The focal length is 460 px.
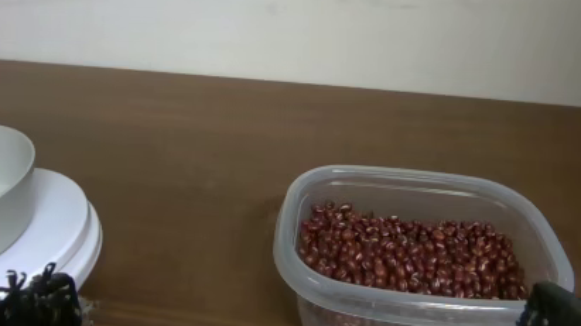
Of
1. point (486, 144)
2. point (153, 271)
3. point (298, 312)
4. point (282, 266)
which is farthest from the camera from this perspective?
point (486, 144)

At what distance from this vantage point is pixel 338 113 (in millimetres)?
553

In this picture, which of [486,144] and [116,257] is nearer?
[116,257]

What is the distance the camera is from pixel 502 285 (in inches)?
10.68

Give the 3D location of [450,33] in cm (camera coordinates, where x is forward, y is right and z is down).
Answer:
(56.7, 20.3, -16.5)

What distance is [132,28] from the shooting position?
60.8 centimetres

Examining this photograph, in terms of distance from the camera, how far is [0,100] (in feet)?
1.783

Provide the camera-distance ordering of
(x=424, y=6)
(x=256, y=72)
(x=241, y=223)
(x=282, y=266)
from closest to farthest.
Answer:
(x=282, y=266), (x=241, y=223), (x=424, y=6), (x=256, y=72)

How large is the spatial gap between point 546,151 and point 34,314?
0.526 meters

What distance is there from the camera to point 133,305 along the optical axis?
0.306 metres

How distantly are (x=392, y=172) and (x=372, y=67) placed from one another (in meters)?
0.320

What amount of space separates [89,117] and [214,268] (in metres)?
0.278

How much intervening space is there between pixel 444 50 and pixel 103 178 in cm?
43.1

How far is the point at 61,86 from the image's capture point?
1.905 feet

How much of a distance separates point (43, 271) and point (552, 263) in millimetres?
294

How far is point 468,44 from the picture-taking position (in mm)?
572

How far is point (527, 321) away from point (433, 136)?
0.439 meters

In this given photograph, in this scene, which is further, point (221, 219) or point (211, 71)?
point (211, 71)

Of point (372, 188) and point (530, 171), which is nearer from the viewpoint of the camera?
point (372, 188)

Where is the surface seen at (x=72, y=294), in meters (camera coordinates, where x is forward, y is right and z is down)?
(0.101, -0.046, 0.028)

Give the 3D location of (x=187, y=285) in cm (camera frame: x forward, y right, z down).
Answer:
(32.2, -7.0, 8.4)

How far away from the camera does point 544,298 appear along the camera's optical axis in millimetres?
88

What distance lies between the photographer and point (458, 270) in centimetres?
27.7
